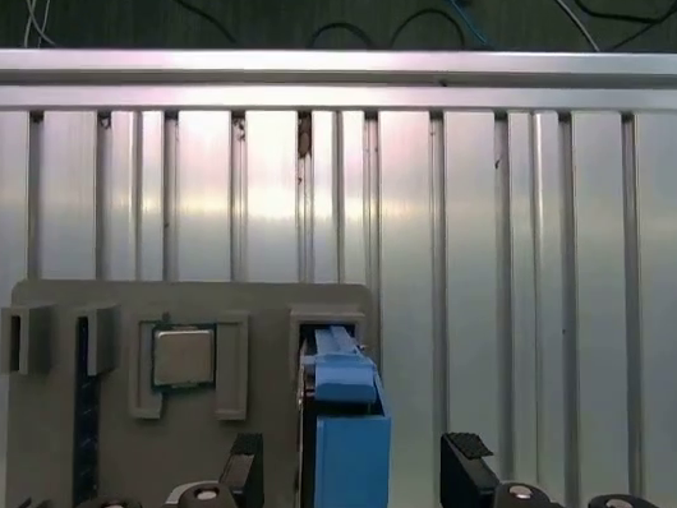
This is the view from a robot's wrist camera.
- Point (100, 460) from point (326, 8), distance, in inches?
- about 44.1 inches
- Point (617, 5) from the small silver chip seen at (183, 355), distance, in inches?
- about 54.0 inches
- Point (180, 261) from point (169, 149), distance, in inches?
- about 2.7 inches
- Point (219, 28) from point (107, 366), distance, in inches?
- about 41.5 inches
